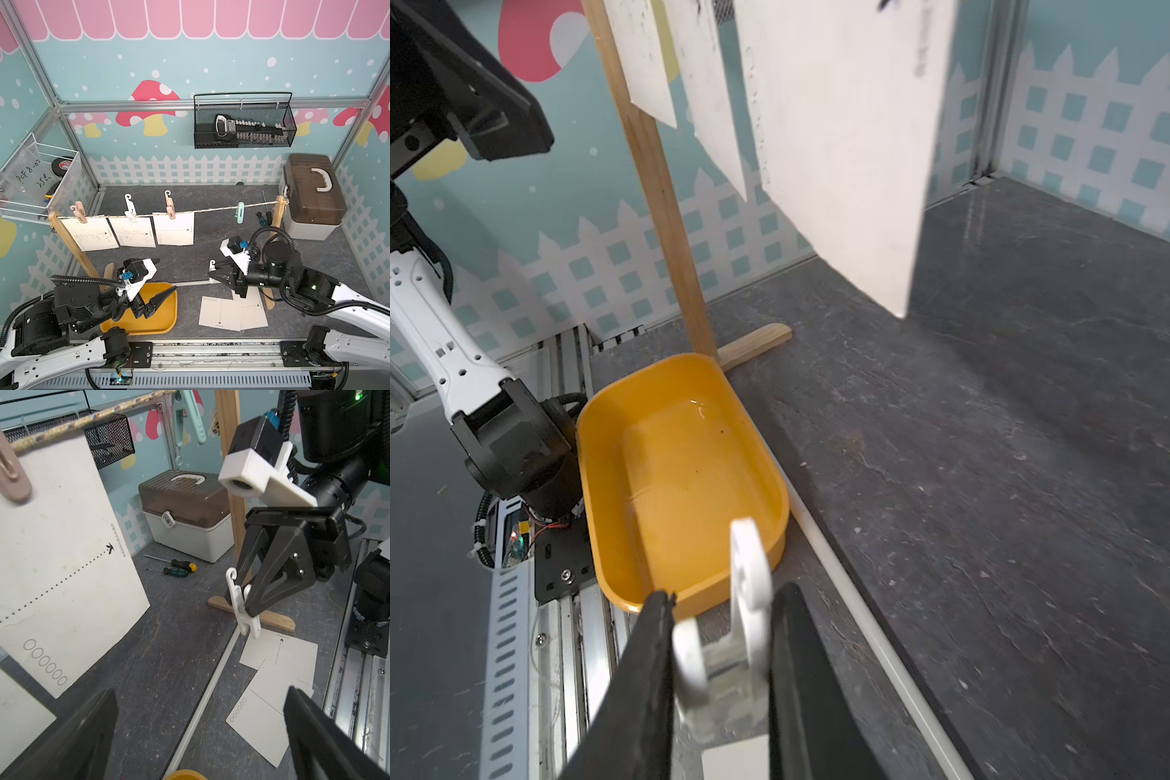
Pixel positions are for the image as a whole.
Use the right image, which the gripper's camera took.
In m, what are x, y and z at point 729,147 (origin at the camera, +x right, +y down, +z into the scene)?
(-0.025, -0.105, 0.197)

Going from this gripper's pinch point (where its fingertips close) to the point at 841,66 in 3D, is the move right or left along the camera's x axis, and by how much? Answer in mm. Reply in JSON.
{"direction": "right", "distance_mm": 29}

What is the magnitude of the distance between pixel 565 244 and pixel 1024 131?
0.722m

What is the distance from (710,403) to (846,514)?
0.189 m

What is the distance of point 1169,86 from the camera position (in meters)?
0.566

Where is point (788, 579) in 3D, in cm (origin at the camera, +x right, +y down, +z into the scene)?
(0.4, 14.8, 37.7)

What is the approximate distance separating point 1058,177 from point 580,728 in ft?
2.889

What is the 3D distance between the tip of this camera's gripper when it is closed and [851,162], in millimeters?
115

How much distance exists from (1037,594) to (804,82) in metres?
0.364

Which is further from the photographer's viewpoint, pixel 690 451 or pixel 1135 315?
pixel 1135 315

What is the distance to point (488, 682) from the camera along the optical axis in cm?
34.1

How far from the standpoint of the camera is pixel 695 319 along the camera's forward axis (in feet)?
1.626

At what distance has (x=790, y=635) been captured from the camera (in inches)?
3.14

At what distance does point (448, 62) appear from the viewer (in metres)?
0.142

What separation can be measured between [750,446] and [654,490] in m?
0.114

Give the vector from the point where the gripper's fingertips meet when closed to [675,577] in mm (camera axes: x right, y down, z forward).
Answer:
(-80, 108, 287)

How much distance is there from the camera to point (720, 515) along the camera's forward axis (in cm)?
41.6

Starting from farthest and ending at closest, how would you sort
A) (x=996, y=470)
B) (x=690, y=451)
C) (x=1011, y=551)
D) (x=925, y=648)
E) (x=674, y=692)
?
1. (x=690, y=451)
2. (x=996, y=470)
3. (x=1011, y=551)
4. (x=925, y=648)
5. (x=674, y=692)

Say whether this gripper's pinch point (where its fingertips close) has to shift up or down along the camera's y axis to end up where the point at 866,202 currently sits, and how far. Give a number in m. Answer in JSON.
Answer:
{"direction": "up", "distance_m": 0.096}

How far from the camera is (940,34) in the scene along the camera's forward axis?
8.2 centimetres

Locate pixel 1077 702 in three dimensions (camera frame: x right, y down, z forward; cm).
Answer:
(18.4, 18.3, 31.3)

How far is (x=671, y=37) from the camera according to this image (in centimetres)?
20.5

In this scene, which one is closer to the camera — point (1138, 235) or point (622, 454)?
point (622, 454)

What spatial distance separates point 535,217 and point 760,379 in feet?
1.206

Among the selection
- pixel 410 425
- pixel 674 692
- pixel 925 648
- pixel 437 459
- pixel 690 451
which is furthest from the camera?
pixel 410 425

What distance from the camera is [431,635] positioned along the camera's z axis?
0.367 meters

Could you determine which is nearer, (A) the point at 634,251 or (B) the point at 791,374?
(B) the point at 791,374
